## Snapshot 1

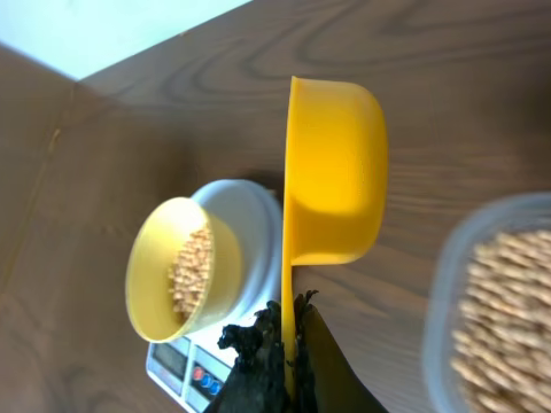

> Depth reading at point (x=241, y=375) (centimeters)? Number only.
6.8
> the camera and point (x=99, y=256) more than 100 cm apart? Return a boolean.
False
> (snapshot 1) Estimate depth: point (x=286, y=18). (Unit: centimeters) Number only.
43.6
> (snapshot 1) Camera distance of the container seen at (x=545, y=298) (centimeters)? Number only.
15.6
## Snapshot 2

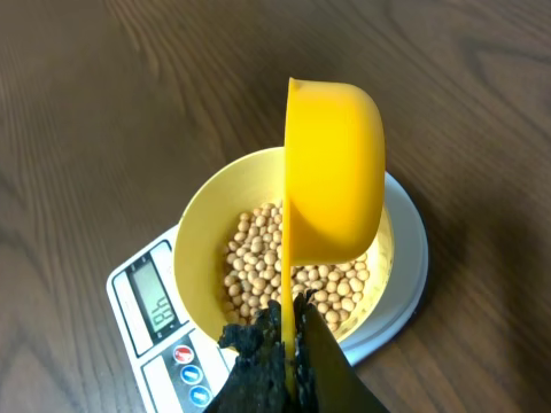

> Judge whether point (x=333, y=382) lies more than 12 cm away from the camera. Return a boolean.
False
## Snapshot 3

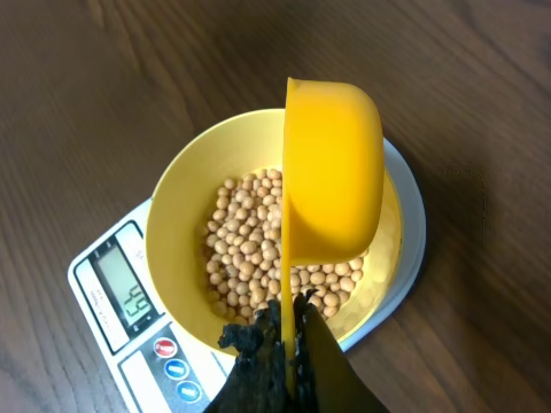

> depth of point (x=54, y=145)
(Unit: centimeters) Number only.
31.3
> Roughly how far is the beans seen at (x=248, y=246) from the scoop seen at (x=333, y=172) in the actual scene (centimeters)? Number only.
10.6
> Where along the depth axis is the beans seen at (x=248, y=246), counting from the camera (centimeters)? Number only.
19.8
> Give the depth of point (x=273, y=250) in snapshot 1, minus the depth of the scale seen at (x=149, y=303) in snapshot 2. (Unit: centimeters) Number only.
4.4
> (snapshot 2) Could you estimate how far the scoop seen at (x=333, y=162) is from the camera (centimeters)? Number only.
10.1
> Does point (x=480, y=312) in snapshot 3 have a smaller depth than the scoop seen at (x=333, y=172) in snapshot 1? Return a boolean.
False
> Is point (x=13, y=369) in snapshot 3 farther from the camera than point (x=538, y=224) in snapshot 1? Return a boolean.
True
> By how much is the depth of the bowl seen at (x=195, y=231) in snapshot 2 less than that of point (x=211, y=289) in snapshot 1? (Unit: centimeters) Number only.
4.8
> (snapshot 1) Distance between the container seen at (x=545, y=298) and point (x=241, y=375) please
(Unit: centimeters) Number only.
15.0
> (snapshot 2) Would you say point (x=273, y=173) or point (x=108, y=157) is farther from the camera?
point (x=108, y=157)
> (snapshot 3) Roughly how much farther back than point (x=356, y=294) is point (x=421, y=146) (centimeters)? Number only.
7.6
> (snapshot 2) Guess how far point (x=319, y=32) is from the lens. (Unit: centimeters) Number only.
39.4
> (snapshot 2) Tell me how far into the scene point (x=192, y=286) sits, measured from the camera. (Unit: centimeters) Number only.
20.8
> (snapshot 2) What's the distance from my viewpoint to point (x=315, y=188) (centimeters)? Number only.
10.2
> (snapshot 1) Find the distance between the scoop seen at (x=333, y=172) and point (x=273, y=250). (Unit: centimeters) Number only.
21.7
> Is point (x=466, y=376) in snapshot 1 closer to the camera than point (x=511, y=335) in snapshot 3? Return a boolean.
True
